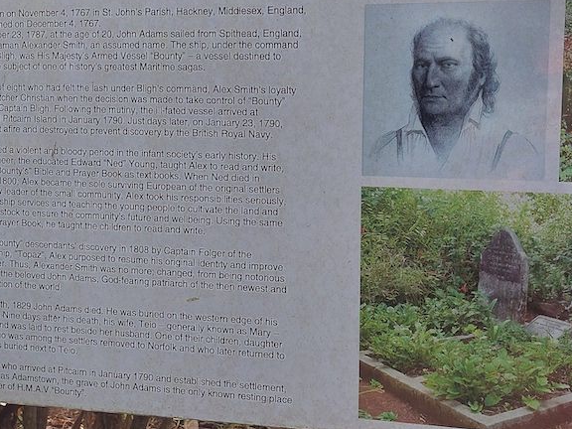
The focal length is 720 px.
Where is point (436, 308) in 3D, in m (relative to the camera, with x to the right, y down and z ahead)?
(0.19, 0.12, 0.90)

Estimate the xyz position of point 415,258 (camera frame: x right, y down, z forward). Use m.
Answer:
(0.16, 0.05, 0.89)

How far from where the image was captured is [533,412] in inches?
35.7

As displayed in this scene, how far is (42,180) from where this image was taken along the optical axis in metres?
1.03

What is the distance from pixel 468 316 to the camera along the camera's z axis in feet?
2.94

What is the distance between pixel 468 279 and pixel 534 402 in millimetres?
177

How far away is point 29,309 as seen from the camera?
3.46 feet

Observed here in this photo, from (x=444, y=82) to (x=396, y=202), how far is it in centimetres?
16

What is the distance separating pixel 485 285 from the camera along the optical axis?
2.94 ft

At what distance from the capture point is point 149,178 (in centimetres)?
99

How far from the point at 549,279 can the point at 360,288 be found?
0.24 meters

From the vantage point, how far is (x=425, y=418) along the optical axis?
3.10 ft

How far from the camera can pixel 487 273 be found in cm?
89

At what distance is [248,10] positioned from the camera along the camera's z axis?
3.07ft

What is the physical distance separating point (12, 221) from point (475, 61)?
67 cm

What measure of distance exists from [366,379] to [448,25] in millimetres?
469

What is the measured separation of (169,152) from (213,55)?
143 millimetres

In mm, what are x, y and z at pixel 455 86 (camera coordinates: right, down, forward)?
(210, -158, 871)
